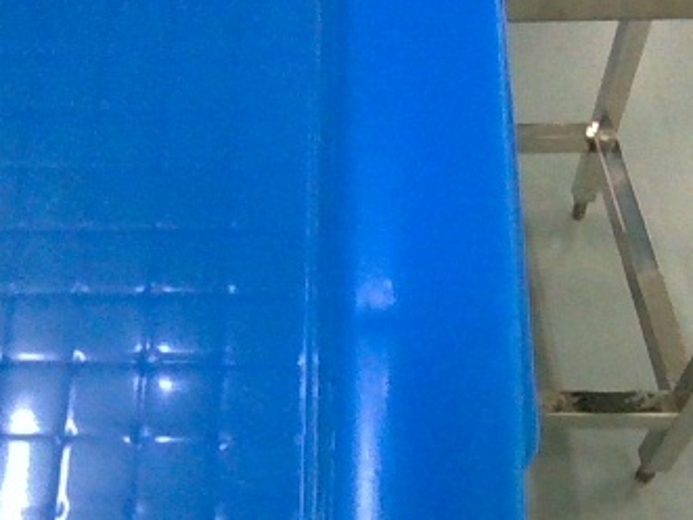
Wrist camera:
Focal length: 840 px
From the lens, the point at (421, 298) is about 0.07 metres away.
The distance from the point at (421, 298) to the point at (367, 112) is 0.02 metres.
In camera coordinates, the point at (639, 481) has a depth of 1.30 metres.
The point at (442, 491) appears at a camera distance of 0.07 metres.
